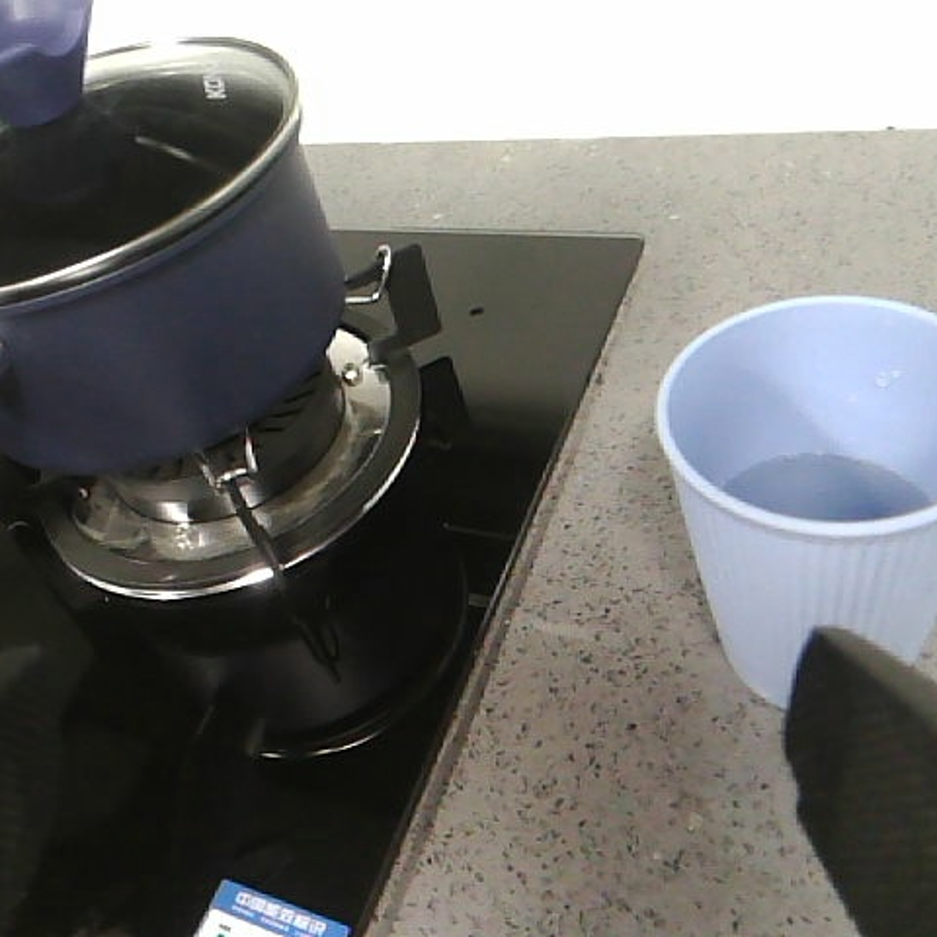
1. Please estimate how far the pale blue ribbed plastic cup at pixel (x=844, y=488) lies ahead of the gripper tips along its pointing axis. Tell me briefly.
16.5 cm along the approach axis.
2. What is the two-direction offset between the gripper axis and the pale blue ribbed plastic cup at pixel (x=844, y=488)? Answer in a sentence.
It's 12.6 cm right and 4.2 cm down in the gripper's frame.
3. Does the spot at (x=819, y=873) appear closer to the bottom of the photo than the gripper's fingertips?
Yes.
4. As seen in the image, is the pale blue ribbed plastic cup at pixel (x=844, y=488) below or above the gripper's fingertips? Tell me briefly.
The pale blue ribbed plastic cup at pixel (x=844, y=488) appears above the gripper's fingertips in the image.
